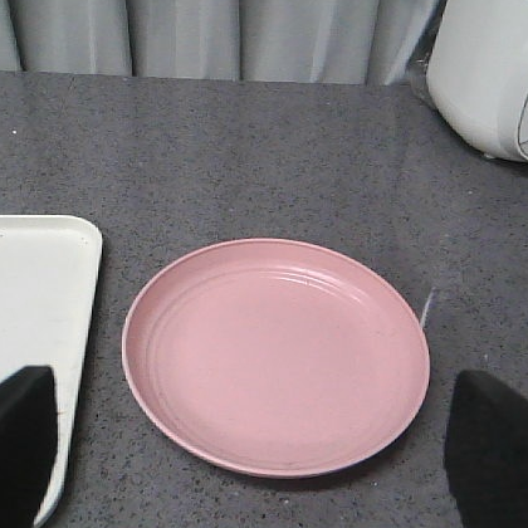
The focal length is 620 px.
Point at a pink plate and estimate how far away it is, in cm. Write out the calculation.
Position in the image: (274, 356)
Edge pixels: (123, 358), (428, 358)
Apparent size = 428 - 123 = 305 px
Real size ≈ 19.3 cm
Depth = focal length · real size / apparent size = 620 · 19.3 / 305 = 39.2 cm
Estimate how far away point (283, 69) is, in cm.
76.6
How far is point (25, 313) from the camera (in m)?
0.439
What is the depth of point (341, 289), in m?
0.466
